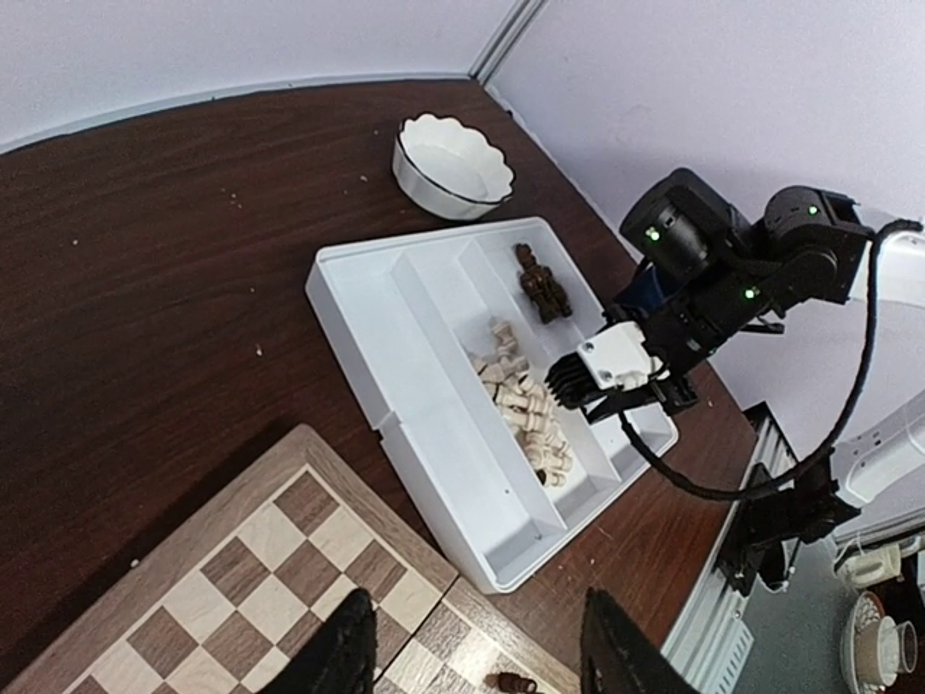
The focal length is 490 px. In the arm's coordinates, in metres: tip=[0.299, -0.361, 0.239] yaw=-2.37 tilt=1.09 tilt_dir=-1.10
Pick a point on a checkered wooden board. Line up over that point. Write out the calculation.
Checkered wooden board: at (226, 625)
Where the gripper would land: (302, 622)
Offset right in the picture ≈ -0.047 m
Offset up in the picture ≈ -0.010 m
Picture right, in the arm's axes = (cos(yaw), sin(yaw)) = (cos(-2.37), sin(-2.37)) = (-0.717, -0.697)
Picture up, in the arm's axes = (-sin(yaw), cos(yaw)) = (0.697, -0.717)
Move = offset right × picture right + offset up × picture up = -0.047 × (-0.717, -0.697) + (-0.010) × (0.697, -0.717) = (0.027, 0.040) m
New position = tip + move = (0.299, -0.361) + (0.027, 0.040) = (0.326, -0.321) m
Distance to move = √(0.027² + 0.040²) = 0.048 m
Lined up already (within 0.02 m)? 0.048 ≥ 0.02, so no
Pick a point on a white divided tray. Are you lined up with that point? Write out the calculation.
White divided tray: at (402, 304)
Where the gripper would land: (302, 622)
Offset right in the picture ≈ 0.042 m
Offset up in the picture ≈ 0.256 m
Picture right, in the arm's axes = (cos(yaw), sin(yaw)) = (cos(-2.37), sin(-2.37)) = (-0.717, -0.697)
Picture up, in the arm's axes = (-sin(yaw), cos(yaw)) = (0.697, -0.717)
Move = offset right × picture right + offset up × picture up = 0.042 × (-0.717, -0.697) + 0.256 × (0.697, -0.717) = (0.148, -0.213) m
New position = tip + move = (0.299, -0.361) + (0.148, -0.213) = (0.447, -0.574) m
Distance to move = √(0.148² + (-0.213)²) = 0.259 m
Lined up (within 0.02 m)? 0.259 ≥ 0.02, so no
